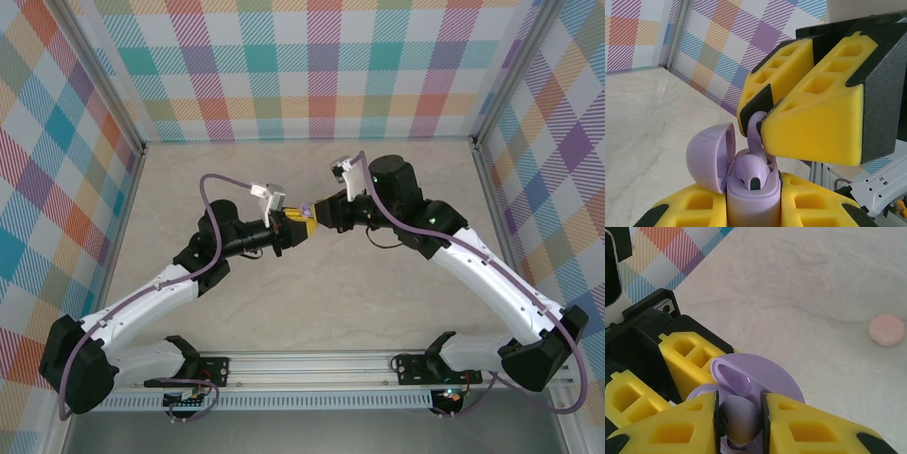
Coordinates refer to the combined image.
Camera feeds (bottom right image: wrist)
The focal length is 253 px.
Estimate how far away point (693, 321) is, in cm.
14.2
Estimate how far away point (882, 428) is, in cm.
33.3
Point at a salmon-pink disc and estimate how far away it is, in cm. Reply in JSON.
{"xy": [886, 330], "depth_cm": 37.9}
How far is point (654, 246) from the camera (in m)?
0.679
